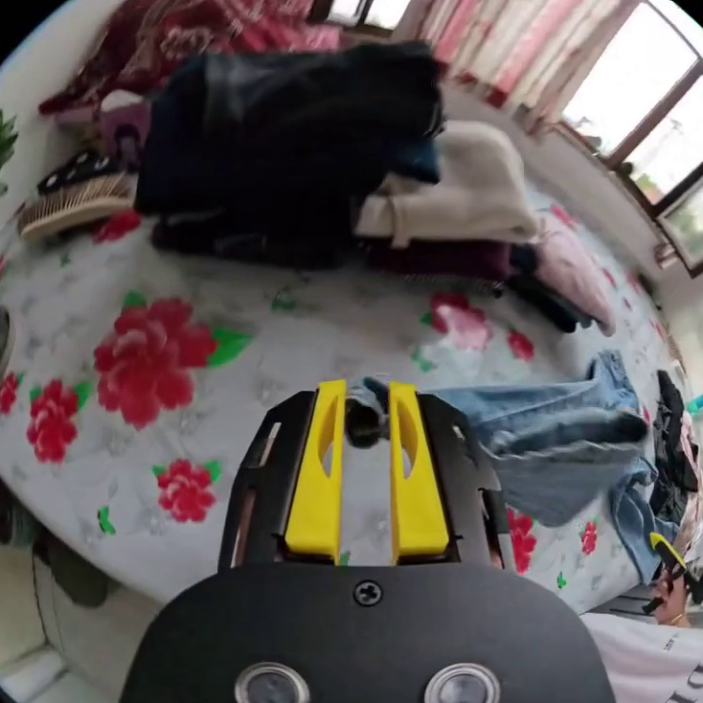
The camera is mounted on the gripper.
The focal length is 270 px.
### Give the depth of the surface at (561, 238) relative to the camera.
0.48 m from the camera.

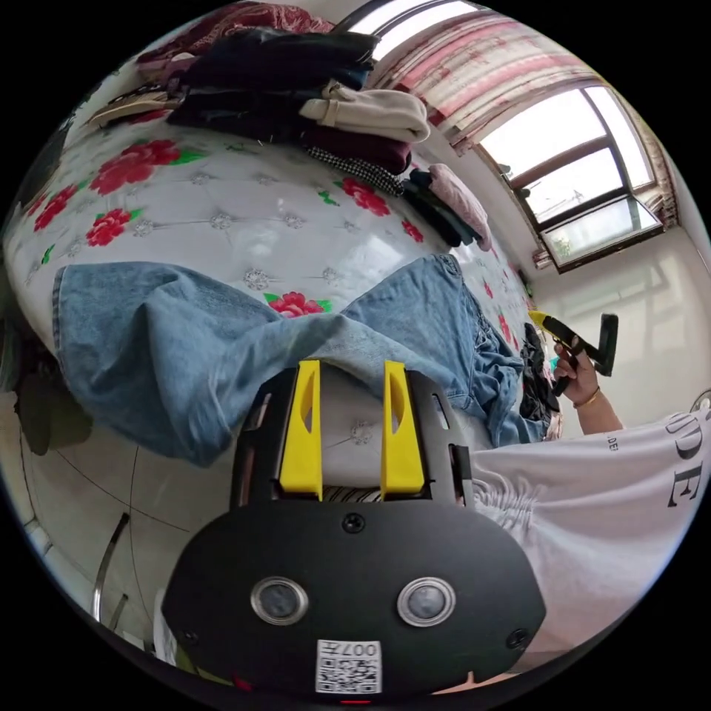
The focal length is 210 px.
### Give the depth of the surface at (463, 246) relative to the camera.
0.71 m from the camera.

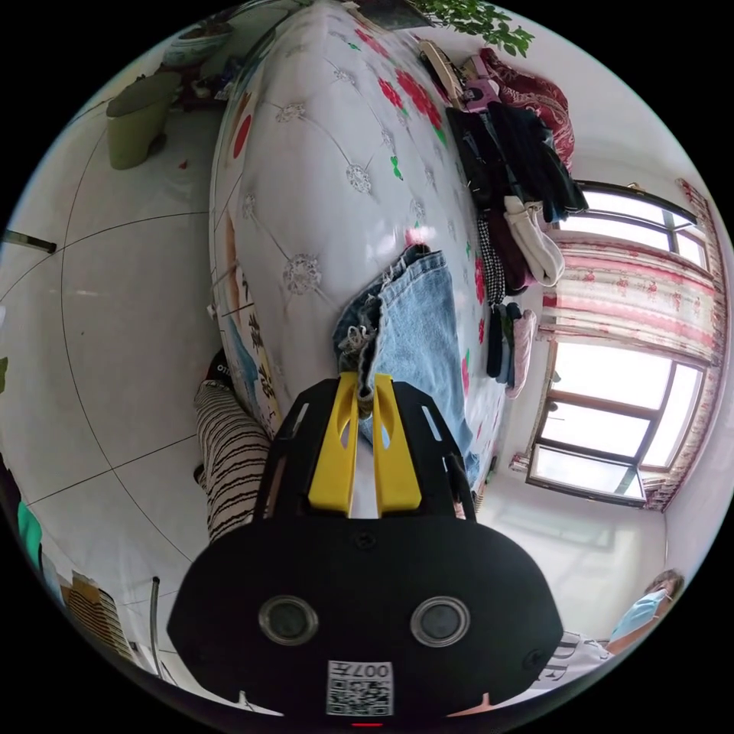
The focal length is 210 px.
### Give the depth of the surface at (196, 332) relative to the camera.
0.63 m from the camera.

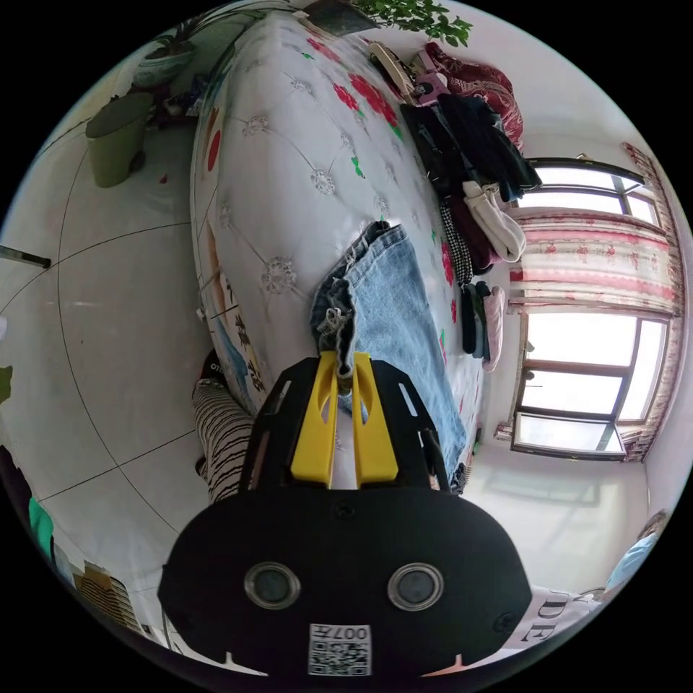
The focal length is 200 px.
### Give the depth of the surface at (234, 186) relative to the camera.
0.15 m from the camera.

